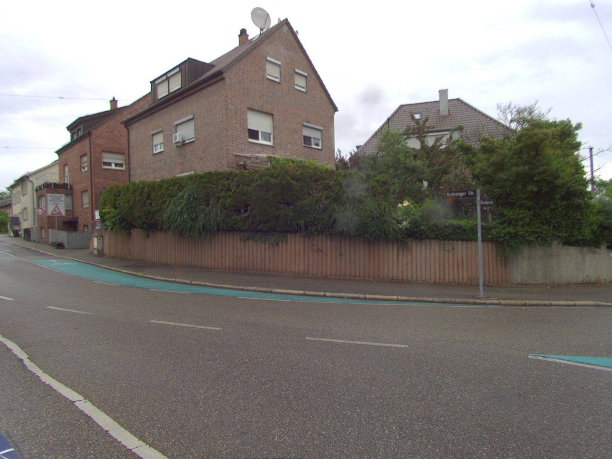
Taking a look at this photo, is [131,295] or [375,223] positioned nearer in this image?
[131,295]

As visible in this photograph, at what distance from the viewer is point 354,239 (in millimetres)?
14447

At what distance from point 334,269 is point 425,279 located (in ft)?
11.0

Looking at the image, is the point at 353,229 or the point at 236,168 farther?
the point at 236,168

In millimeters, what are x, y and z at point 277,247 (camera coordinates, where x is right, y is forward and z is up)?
(-1149, 14939, -686)

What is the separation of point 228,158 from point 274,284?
7816 mm

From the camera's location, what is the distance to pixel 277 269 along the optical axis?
14931 millimetres

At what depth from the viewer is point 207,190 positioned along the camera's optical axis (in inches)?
593

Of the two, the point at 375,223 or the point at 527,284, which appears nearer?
the point at 375,223

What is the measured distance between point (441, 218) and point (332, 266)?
4.41 metres

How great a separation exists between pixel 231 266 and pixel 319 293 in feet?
18.8

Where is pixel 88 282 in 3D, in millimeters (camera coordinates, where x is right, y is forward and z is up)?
(-7415, 12516, -1763)

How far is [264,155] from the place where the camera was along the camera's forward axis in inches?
772

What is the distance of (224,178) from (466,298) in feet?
31.6

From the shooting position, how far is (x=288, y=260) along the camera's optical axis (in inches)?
585

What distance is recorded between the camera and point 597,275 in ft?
54.0

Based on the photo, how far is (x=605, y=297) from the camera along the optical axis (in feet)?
40.1

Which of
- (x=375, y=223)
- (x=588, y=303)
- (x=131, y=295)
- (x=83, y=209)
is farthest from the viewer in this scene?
(x=83, y=209)

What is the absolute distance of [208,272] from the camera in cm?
1508

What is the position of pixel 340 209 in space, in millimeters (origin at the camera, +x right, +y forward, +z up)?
(1259, 14080, 730)

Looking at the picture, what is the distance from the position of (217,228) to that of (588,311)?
1196 cm

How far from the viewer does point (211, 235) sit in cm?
1571

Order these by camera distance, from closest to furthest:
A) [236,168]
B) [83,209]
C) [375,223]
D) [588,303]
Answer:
[588,303] → [375,223] → [236,168] → [83,209]
